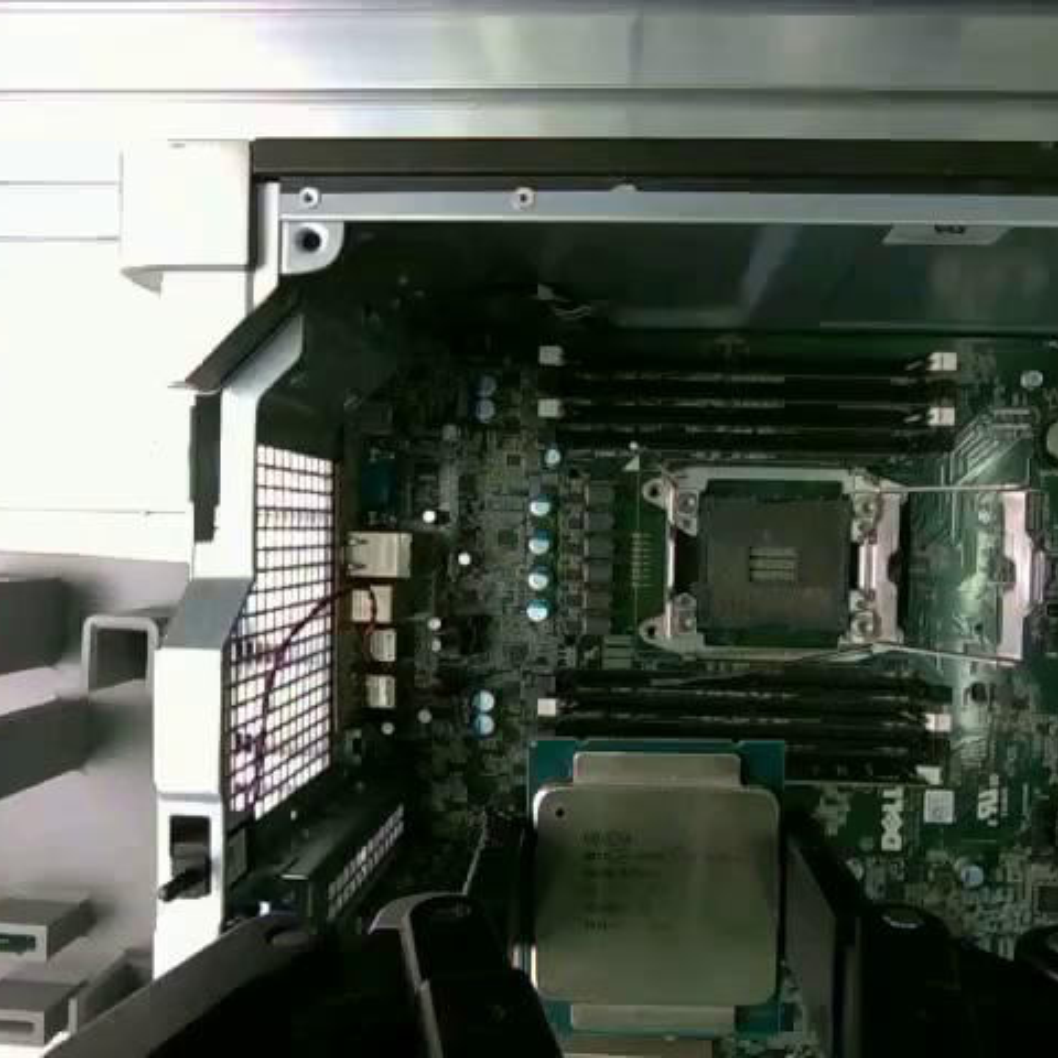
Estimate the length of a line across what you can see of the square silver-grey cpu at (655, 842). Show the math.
Physical size ≈ 4.3 cm
Edge pixels: (655, 754), (655, 1003)
Size in pixels = 1003 - 754 = 249 px
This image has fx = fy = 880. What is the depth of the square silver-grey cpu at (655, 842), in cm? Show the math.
Distance from the camera = focal length * physical size / size in pixels = 880 * 4.3 / 249 = 15.2 cm
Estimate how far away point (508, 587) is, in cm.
34.9
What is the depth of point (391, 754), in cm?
34.6
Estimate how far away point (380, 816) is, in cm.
31.5
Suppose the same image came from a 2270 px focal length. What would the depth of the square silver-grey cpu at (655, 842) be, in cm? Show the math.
Distance from the camera = focal length * physical size / size in pixels = 2270 * 4.3 / 249 = 39.2 cm
